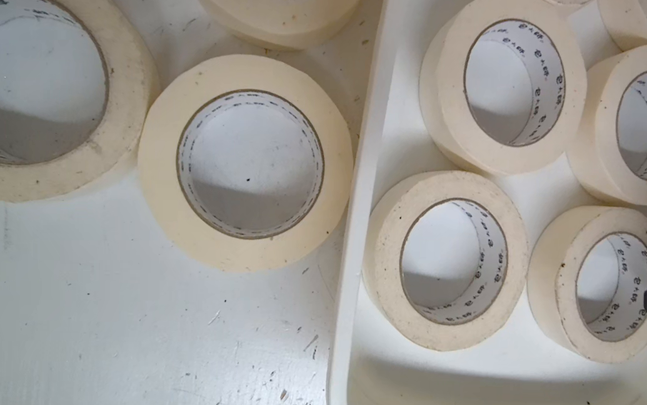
* **point (635, 399) depth (from camera):** 0.314 meters
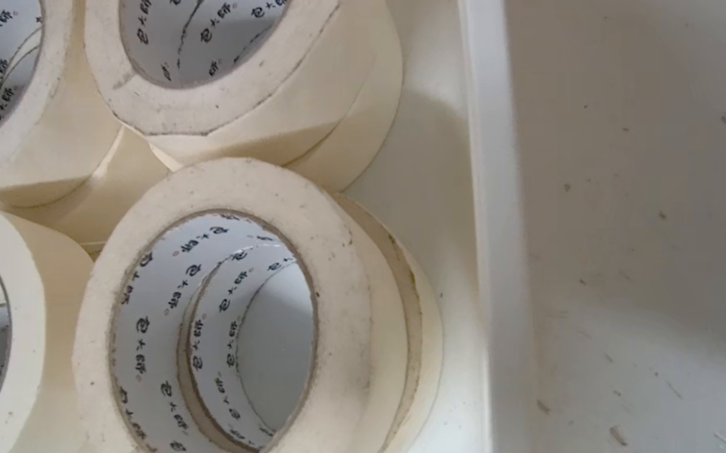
* **point (278, 180) depth (from camera):** 0.176 meters
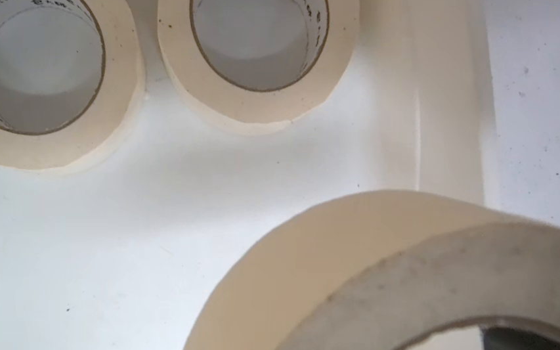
* **point (27, 40) depth (from camera):** 0.263 meters
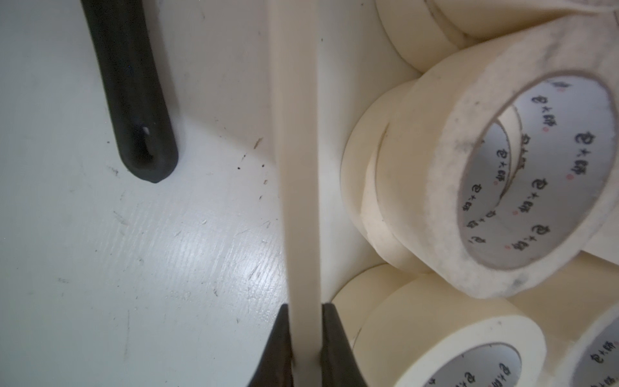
* **point (212, 16) depth (from camera):** 0.112 meters
